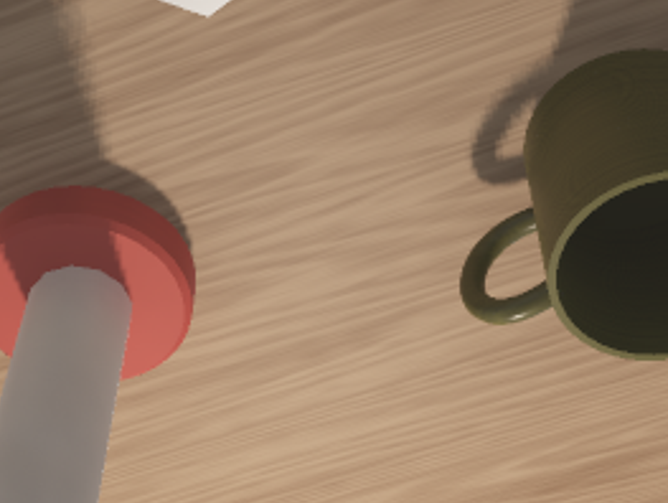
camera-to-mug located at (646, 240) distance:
55.0 cm
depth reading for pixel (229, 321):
59.4 cm
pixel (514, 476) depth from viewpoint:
65.3 cm
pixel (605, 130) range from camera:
47.7 cm
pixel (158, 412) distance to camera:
62.8 cm
